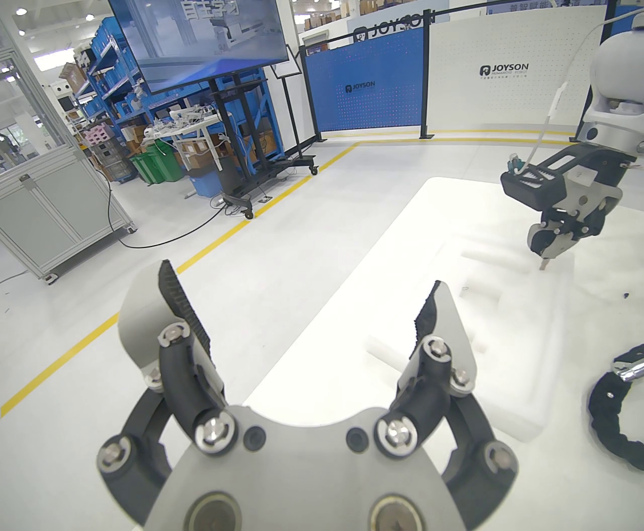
What distance separates the spot at 262,61 from the camera? In m, please. No need to be exact. Leave out the unit.
2.0
Pick the farther one: the spot at 408,35 or the spot at 247,400.
spot at 408,35
What's the straight distance from the spot at 247,400 over to the spot at 66,213? In m, please. No need to be exact. Leave out the unit.
2.8
Could you check which is nearer to the camera, the spot at 201,98 or the spot at 233,118?
spot at 233,118
